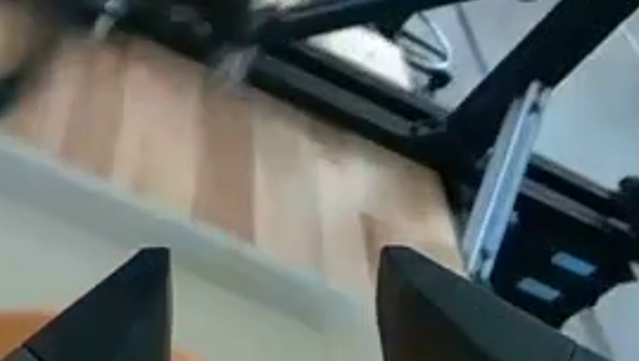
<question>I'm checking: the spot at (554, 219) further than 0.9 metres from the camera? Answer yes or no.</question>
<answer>No</answer>
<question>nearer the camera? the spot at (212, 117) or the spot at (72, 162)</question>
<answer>The spot at (72, 162)</answer>
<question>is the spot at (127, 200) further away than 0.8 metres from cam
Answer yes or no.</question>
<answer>No</answer>
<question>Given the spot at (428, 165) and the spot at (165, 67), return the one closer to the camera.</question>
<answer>The spot at (165, 67)</answer>
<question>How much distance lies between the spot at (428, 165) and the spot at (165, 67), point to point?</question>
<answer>Around 0.243 metres</answer>
